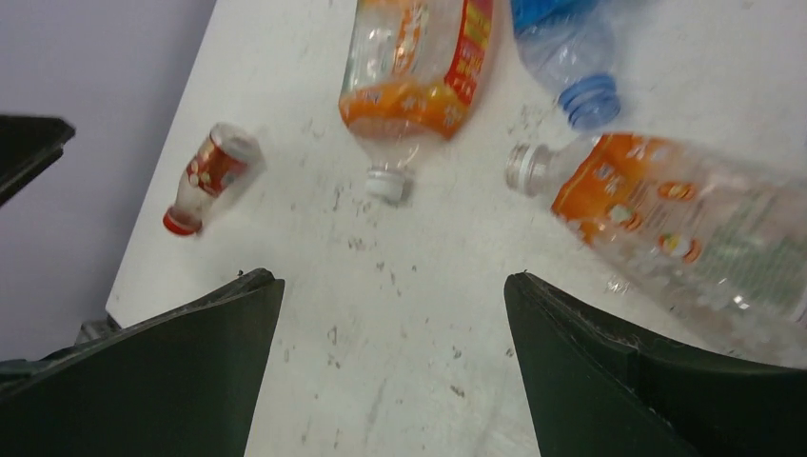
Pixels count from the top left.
<question>The floral orange bottle located at (419, 43) is the target. Which way does the small red-labelled bottle located at (227, 154) have to move in the image to reach it, right or left?</question>
<answer>right</answer>
<question>If the gripper were moved 0.1 m forward, would its fingertips pass beyond the floral orange bottle located at (419, 43)? (Y/N)</question>
<answer>N</answer>
<question>Is it true that advancing the gripper 0.58 m would make its fingertips overshoot the small red-labelled bottle located at (227, 154)? (Y/N)</question>
<answer>Y</answer>
<question>For the small red-labelled bottle located at (227, 154) to reach the floral orange bottle located at (419, 43), which vertical direction in the image does it need to move?</question>
<answer>up</answer>
